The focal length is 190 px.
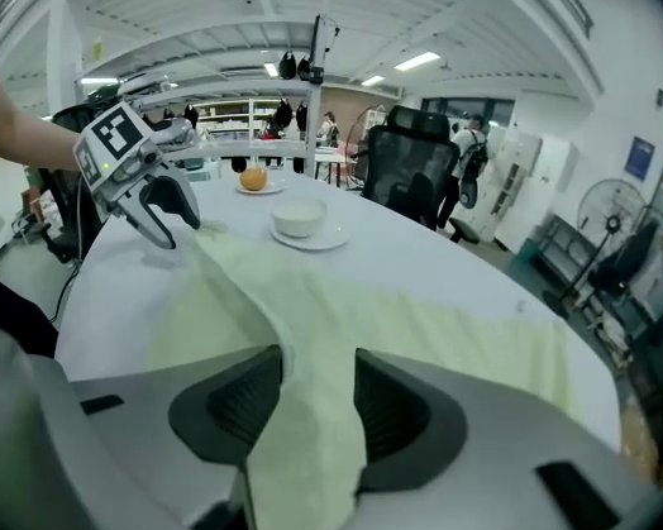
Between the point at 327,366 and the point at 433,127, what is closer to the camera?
the point at 327,366

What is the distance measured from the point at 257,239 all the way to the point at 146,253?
0.677 ft

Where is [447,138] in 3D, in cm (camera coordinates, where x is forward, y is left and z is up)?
(84.8, -64.6, 68.4)

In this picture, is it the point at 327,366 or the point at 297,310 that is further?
the point at 297,310

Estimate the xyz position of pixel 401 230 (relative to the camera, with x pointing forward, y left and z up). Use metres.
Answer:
(0.397, -0.152, 0.073)

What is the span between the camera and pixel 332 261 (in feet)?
0.96

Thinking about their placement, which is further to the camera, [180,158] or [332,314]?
[180,158]

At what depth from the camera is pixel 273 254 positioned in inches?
11.24

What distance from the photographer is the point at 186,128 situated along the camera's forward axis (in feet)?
3.37

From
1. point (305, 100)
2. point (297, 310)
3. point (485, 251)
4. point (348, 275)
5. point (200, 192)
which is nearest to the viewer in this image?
point (297, 310)

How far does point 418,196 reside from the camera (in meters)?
1.00

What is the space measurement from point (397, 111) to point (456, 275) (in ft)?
3.40

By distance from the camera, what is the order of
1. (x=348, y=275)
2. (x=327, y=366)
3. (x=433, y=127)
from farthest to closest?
(x=433, y=127), (x=348, y=275), (x=327, y=366)

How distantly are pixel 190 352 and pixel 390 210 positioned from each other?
49.3 centimetres

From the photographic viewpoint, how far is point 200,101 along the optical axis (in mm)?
1126

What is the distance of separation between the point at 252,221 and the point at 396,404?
0.37 meters

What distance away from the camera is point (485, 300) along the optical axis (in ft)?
0.86

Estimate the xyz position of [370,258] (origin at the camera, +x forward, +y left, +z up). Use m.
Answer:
(0.308, -0.063, 0.010)

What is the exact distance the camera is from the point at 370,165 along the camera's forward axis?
3.289 ft

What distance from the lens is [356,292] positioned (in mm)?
248

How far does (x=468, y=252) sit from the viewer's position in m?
0.37

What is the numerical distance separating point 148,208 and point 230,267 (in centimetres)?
14.2

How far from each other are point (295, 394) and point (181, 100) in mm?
2089
